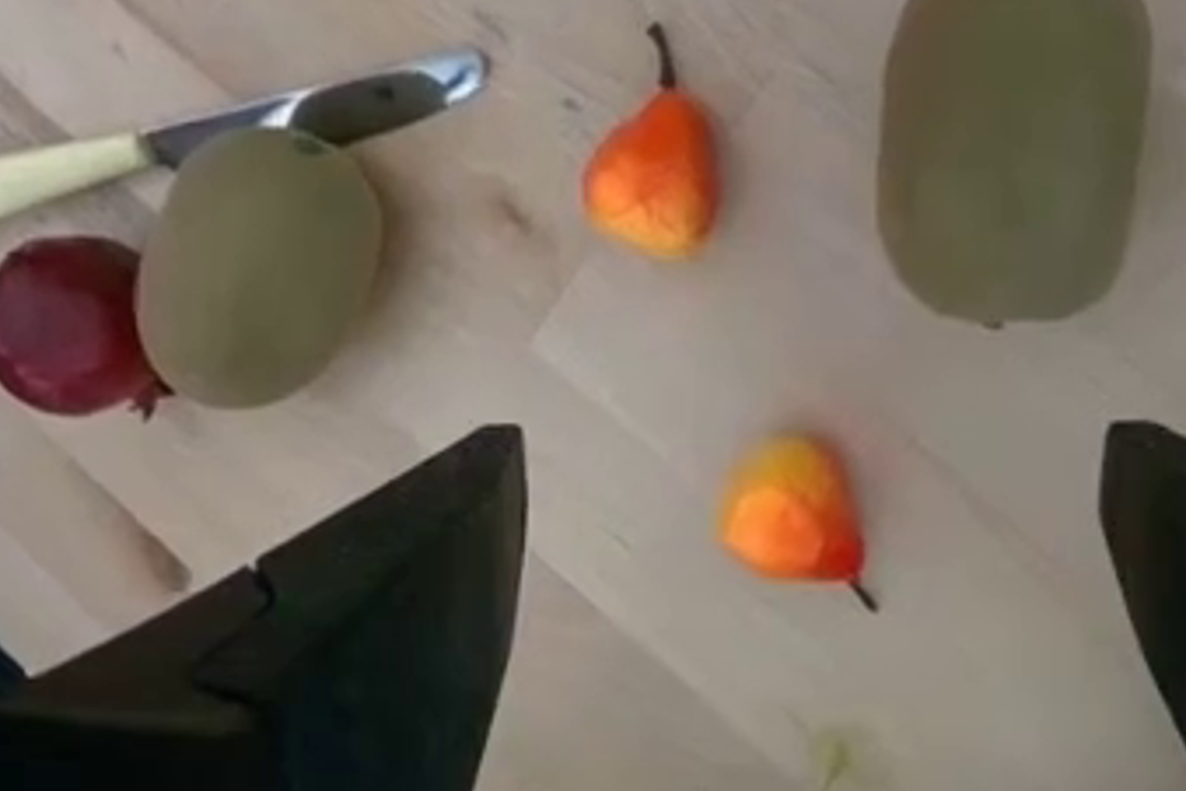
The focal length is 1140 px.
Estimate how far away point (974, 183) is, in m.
0.189
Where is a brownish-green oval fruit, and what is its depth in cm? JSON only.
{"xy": [1019, 47], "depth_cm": 18.7}
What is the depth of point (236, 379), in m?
0.265
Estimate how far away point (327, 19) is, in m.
0.279
